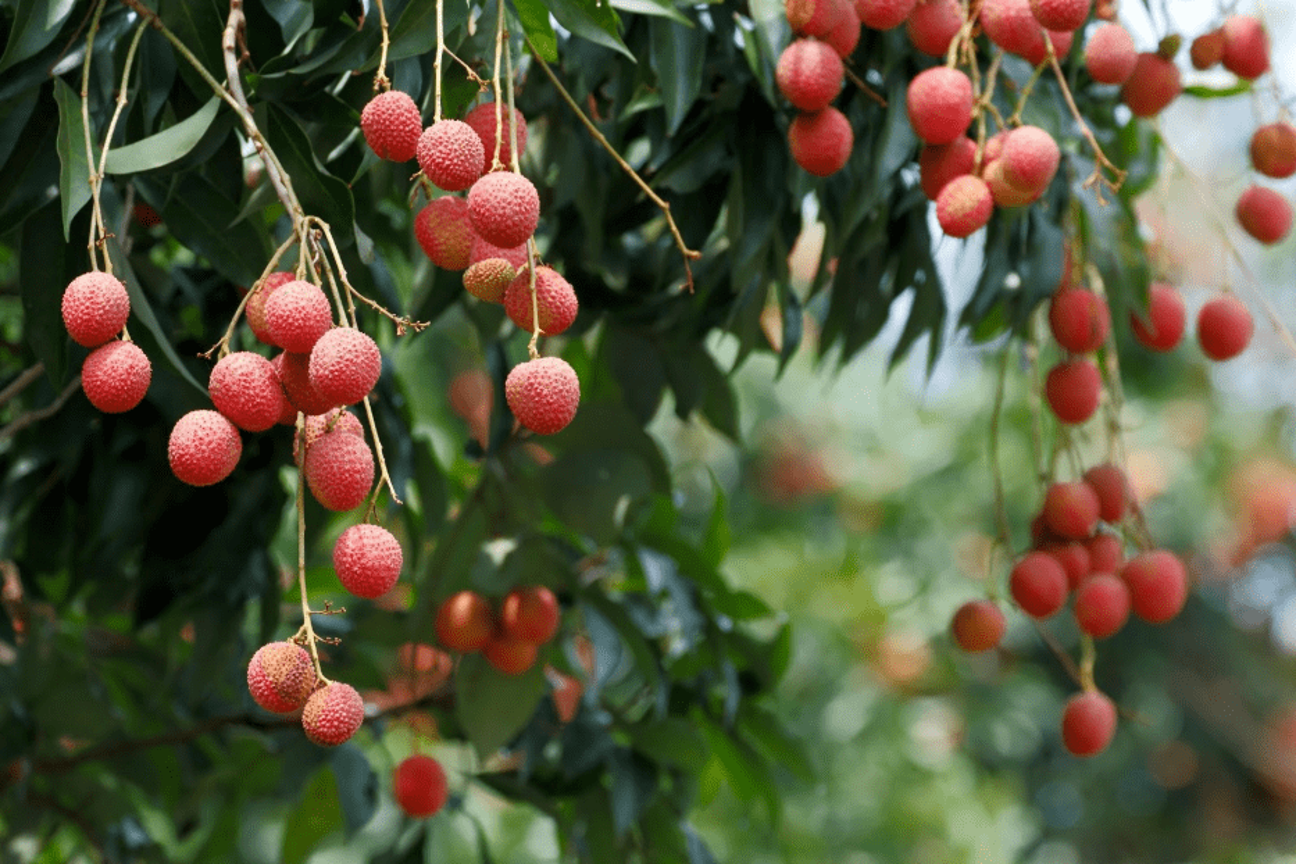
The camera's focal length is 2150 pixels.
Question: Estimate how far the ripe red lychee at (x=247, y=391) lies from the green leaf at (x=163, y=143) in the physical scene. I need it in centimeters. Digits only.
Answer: 16.1

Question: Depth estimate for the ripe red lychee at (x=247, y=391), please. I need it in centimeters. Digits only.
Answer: 87.9

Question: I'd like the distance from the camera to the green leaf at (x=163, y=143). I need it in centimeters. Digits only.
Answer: 97.7

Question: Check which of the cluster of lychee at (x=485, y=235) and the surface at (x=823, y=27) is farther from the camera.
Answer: surface at (x=823, y=27)

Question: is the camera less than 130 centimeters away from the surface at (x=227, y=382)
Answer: yes

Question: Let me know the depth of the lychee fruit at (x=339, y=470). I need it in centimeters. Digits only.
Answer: 88.2

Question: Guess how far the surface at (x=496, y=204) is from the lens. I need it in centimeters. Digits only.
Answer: 89.1

